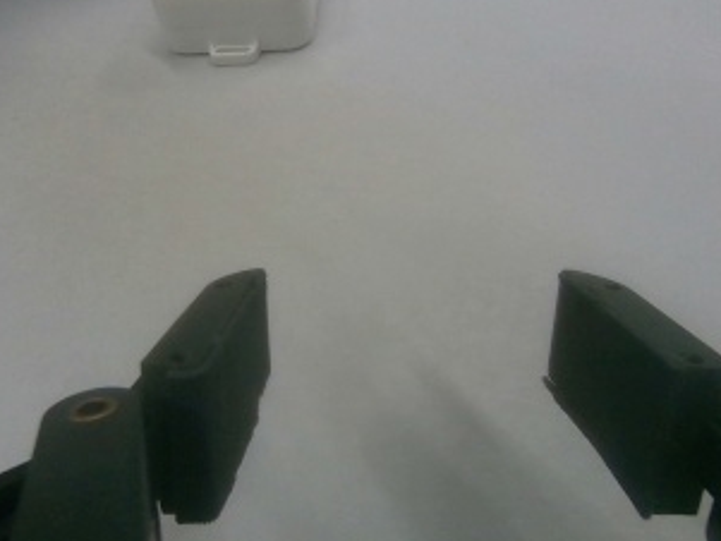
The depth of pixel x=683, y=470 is 3 inches.
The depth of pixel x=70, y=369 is 6 inches.
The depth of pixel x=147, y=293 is 7 inches.
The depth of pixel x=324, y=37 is 10 inches.
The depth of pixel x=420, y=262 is 7 inches.
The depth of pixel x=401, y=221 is 7 inches.
